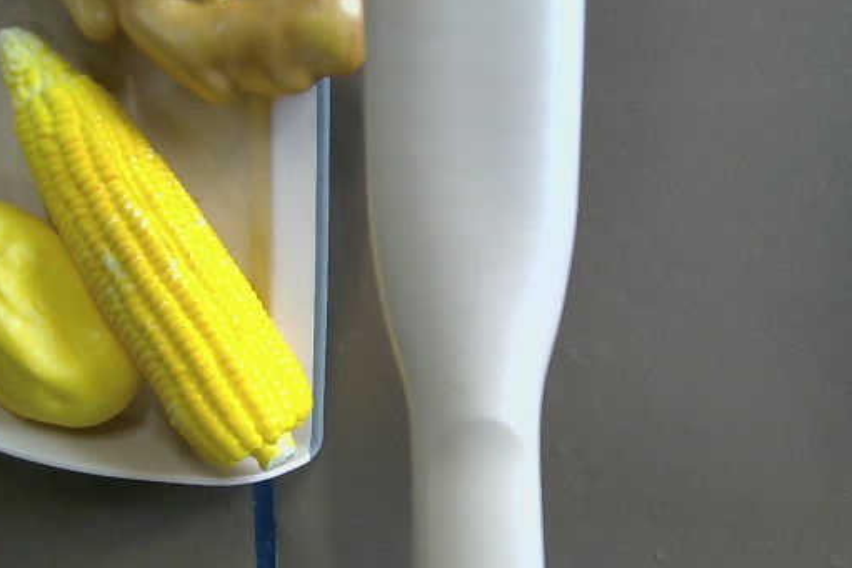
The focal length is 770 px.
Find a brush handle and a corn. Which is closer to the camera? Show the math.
Brush handle: pixel (472, 34), depth ≈ 12.4 cm
Corn: pixel (167, 287), depth ≈ 28.0 cm
Comparison: 12.4 < 28.0
Closer to the camera: brush handle
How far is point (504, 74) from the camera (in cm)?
12.3
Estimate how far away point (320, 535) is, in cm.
34.1
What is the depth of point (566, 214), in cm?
12.8
